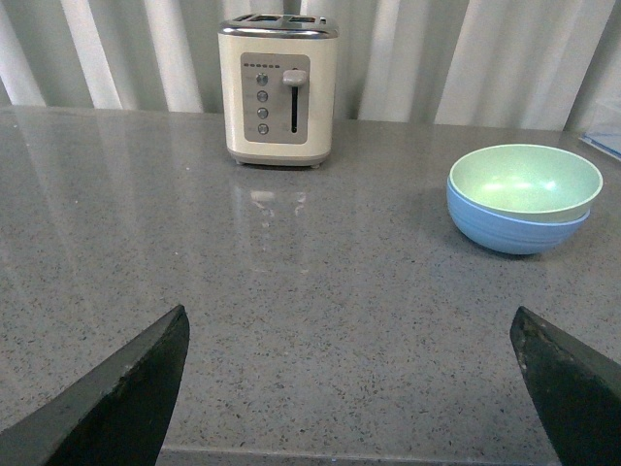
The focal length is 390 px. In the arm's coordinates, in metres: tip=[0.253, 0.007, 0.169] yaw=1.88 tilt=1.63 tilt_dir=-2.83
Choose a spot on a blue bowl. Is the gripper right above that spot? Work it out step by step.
Blue bowl: at (497, 232)
Where the gripper would land: below the image
Offset right in the image ≈ 0.165 m
Offset up in the image ≈ 0.236 m
Image right, in the arm's axes = (cos(yaw), sin(yaw)) = (cos(1.88), sin(1.88)) = (-0.304, 0.953)
Image up, in the arm's axes = (-sin(yaw), cos(yaw)) = (-0.953, -0.304)
Move = offset right * image right + offset up * image up = 0.165 * (-0.304, 0.953) + 0.236 * (-0.953, -0.304) = (-0.275, 0.086) m
New position = tip + move = (0.253, 0.007) + (-0.275, 0.086) = (-0.022, 0.093) m
Length of the move = sqrt((-0.275)^2 + 0.086^2) = 0.288 m
Lined up (within 0.02 m)? 0.288 >= 0.02, so no
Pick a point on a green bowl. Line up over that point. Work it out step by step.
Green bowl: at (525, 182)
Where the gripper would land: below the image
Offset right in the image ≈ 0.235 m
Offset up in the image ≈ 0.331 m
Image right, in the arm's axes = (cos(yaw), sin(yaw)) = (cos(1.88), sin(1.88)) = (-0.304, 0.953)
Image up, in the arm's axes = (-sin(yaw), cos(yaw)) = (-0.953, -0.304)
Move = offset right * image right + offset up * image up = 0.235 * (-0.304, 0.953) + 0.331 * (-0.953, -0.304) = (-0.387, 0.123) m
New position = tip + move = (0.253, 0.007) + (-0.387, 0.123) = (-0.134, 0.130) m
Length of the move = sqrt((-0.387)^2 + 0.123^2) = 0.406 m
Lined up to begin with (within 0.02 m)? 0.406 >= 0.02, so no
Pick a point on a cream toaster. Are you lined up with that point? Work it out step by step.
Cream toaster: at (277, 57)
Where the gripper would land: below the image
Offset right in the image ≈ -0.049 m
Offset up in the image ≈ 0.422 m
Image right, in the arm's axes = (cos(yaw), sin(yaw)) = (cos(1.88), sin(1.88)) = (-0.304, 0.953)
Image up, in the arm's axes = (-sin(yaw), cos(yaw)) = (-0.953, -0.304)
Move = offset right * image right + offset up * image up = -0.049 * (-0.304, 0.953) + 0.422 * (-0.953, -0.304) = (-0.387, -0.175) m
New position = tip + move = (0.253, 0.007) + (-0.387, -0.175) = (-0.134, -0.168) m
Length of the move = sqrt((-0.387)^2 + (-0.175)^2) = 0.425 m
Lined up (within 0.02 m)? 0.425 >= 0.02, so no
